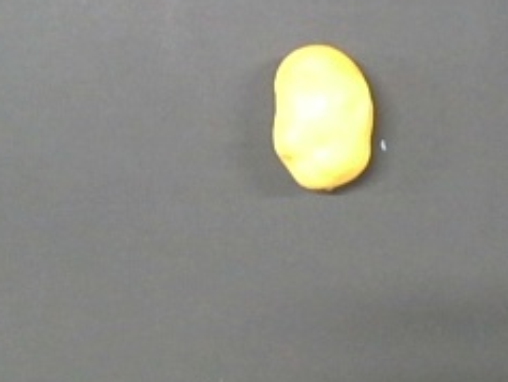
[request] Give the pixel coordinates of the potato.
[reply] (320, 121)
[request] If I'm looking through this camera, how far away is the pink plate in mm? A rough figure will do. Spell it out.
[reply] not visible
